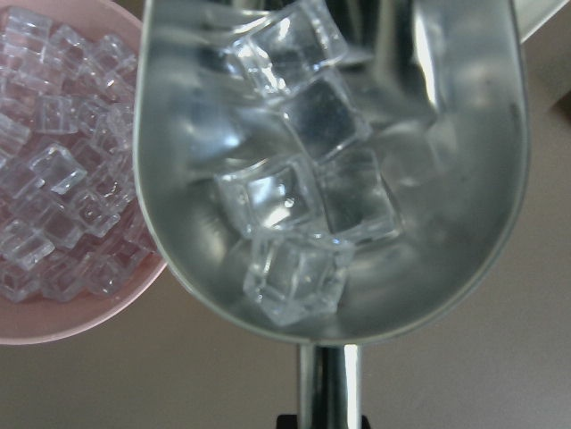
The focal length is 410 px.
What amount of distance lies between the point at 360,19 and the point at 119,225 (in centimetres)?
19.3

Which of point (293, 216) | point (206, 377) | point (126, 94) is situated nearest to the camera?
point (293, 216)

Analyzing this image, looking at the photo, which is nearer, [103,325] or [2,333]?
[2,333]

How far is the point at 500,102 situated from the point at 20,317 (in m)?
0.29

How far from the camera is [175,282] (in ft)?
1.05

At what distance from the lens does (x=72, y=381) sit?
31.7cm

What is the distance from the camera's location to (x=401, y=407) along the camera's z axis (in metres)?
0.32

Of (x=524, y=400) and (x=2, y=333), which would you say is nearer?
(x=2, y=333)

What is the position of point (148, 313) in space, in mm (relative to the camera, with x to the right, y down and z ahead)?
(-107, 77, 318)

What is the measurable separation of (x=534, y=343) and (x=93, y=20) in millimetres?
388

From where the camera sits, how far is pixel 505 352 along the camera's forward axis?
1.046 ft

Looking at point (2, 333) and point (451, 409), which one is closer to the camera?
point (2, 333)

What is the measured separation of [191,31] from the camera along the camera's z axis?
0.18 meters

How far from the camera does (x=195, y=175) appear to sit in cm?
17.7

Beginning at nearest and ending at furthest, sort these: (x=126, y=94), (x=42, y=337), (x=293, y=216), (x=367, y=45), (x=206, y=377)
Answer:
(x=293, y=216) → (x=367, y=45) → (x=42, y=337) → (x=126, y=94) → (x=206, y=377)

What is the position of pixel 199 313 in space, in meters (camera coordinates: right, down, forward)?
(-0.067, 0.077, 0.318)

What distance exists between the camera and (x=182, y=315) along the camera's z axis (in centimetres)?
31.8

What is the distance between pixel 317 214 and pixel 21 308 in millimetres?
207

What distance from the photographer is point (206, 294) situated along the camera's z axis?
0.491 ft

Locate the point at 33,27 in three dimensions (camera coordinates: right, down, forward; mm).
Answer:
(-161, -118, 262)

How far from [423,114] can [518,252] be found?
0.626ft

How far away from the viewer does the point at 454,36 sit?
0.19 meters
